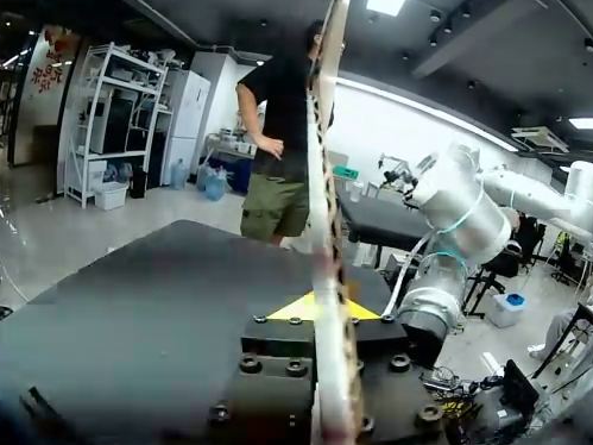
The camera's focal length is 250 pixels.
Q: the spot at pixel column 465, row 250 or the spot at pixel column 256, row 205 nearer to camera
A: The spot at pixel column 465, row 250
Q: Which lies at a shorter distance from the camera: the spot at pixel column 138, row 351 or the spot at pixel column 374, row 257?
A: The spot at pixel column 138, row 351
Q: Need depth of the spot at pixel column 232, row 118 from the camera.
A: 4857 millimeters
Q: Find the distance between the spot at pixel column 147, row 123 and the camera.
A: 2985 millimeters
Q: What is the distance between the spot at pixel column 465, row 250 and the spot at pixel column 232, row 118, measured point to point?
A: 5310 millimeters
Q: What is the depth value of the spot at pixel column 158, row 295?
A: 408 millimeters
